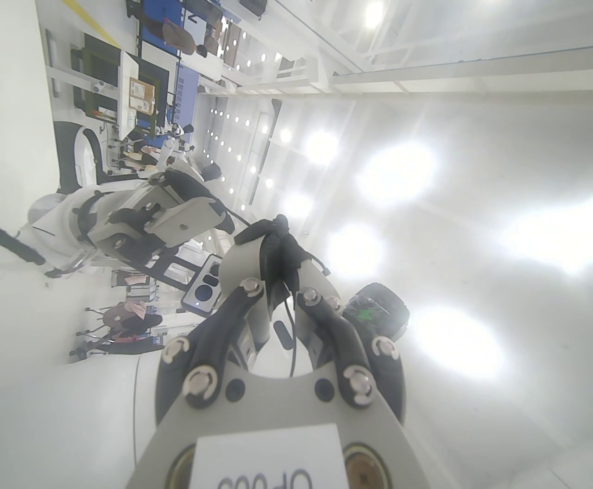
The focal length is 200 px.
the spot at pixel [499, 43] depth (m): 1.48
the spot at pixel [467, 114] ↔ the white label at [267, 456] distance (m): 2.95
measured depth of the white label at [267, 456] (m): 0.05
closer to camera (the spot at pixel [207, 101] vs the spot at pixel [154, 272]): spot at pixel [154, 272]
the spot at pixel [467, 114] observed depth (m): 2.01
depth to the spot at pixel [155, 246] (m): 0.18
